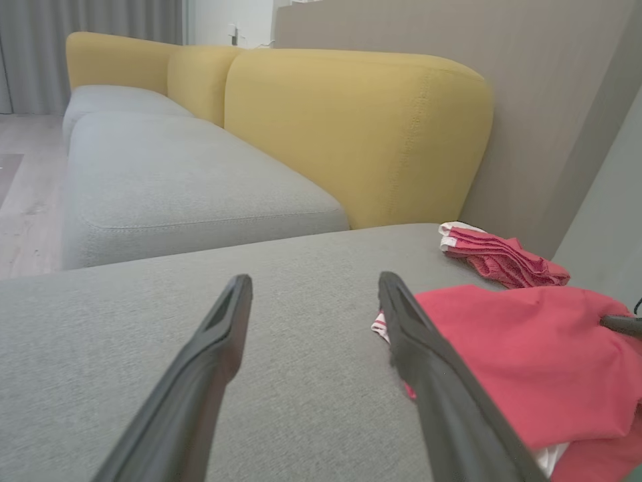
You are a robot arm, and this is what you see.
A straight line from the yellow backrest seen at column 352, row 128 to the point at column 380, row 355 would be 660 millimeters long.
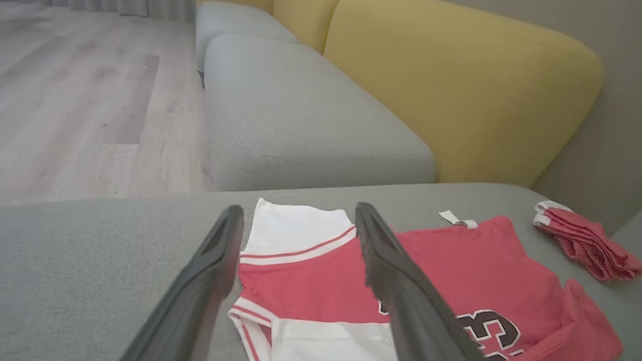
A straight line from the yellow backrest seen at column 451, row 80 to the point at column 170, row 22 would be 3239 millimeters long.
